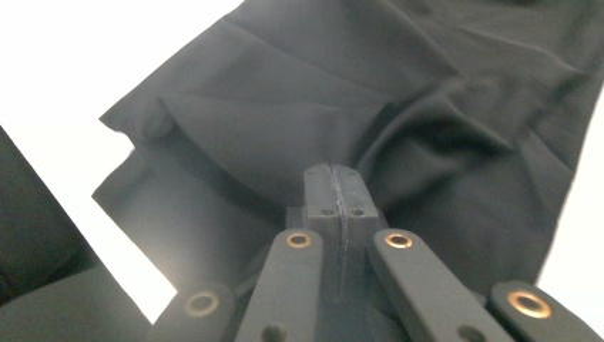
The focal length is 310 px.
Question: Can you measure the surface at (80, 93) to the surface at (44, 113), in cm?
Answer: 2.4

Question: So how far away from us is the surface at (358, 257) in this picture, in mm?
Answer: 82

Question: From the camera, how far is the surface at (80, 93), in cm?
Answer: 20.4

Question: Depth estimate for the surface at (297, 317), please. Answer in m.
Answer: 0.051

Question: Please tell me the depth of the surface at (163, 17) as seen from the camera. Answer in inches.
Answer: 9.3

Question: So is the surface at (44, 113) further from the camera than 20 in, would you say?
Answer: no

